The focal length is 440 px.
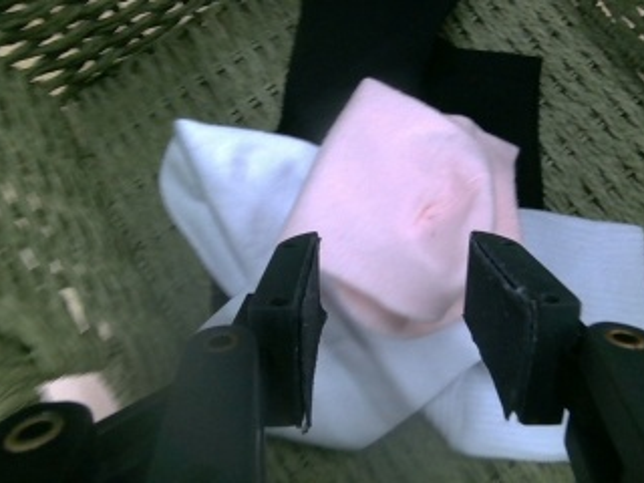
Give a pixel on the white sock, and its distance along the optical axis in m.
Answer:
(222, 190), 0.180 m

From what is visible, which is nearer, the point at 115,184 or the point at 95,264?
the point at 95,264

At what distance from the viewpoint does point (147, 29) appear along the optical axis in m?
0.219

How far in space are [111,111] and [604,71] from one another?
24.3 cm

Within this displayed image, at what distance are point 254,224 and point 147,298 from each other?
5.8 cm

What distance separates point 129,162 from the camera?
0.223 m

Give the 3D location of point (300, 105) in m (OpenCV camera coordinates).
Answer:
(-0.010, -0.065, 0.211)

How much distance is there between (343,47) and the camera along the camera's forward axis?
0.685 feet

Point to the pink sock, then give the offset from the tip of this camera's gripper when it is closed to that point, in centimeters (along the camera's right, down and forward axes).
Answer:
(403, 212), offset (0.9, -1.6, 3.0)

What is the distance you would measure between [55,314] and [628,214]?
0.224 metres

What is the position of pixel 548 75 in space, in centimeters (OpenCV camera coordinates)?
(10.9, -8.0, 20.1)

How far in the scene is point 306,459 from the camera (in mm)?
188

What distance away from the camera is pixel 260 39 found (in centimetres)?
22.5

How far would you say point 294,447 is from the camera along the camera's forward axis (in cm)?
18.9

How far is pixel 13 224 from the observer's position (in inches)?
5.49

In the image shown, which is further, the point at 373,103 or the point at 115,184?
the point at 115,184

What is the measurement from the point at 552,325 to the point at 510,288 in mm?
10

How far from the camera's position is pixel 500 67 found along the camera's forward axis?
19.6 cm
